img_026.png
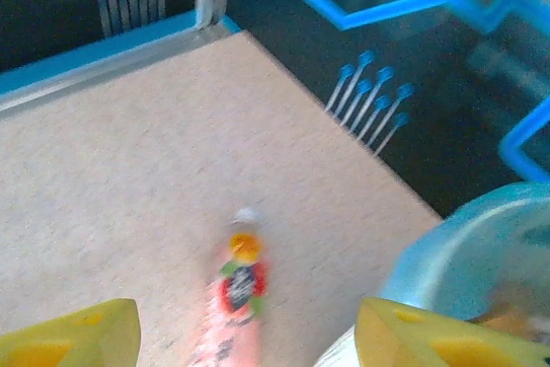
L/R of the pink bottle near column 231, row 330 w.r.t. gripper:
Left.
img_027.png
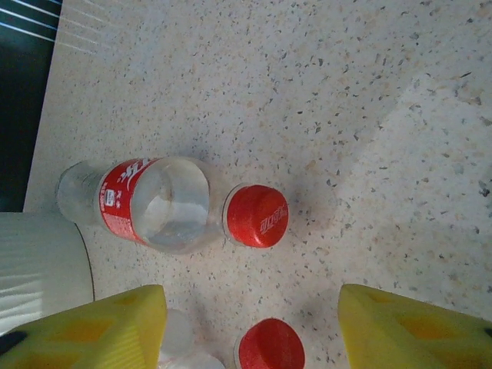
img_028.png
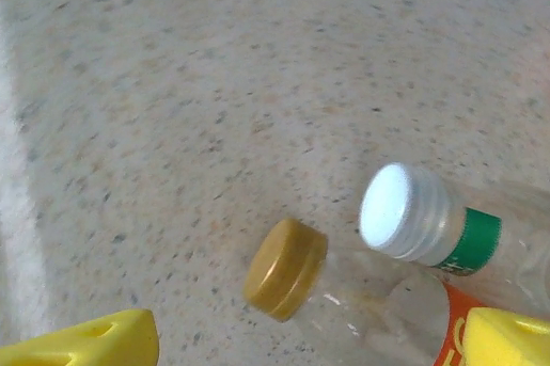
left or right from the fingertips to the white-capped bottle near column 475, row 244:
Right.
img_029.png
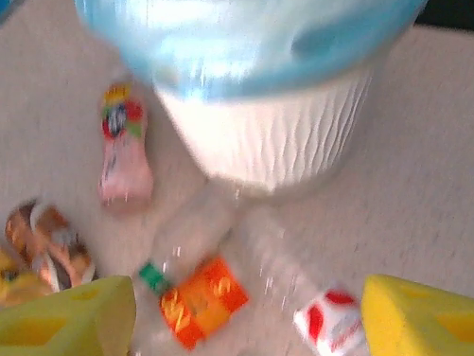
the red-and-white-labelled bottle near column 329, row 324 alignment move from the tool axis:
Right: 7cm, down: 20cm.
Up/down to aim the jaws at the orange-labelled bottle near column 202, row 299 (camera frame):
Down.
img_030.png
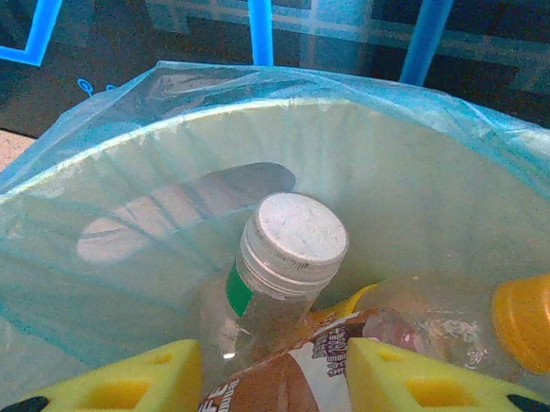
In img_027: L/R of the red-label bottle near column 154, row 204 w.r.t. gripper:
Left.
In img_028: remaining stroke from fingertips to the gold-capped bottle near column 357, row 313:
6cm.
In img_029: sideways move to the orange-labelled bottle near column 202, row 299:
Left: 4cm.
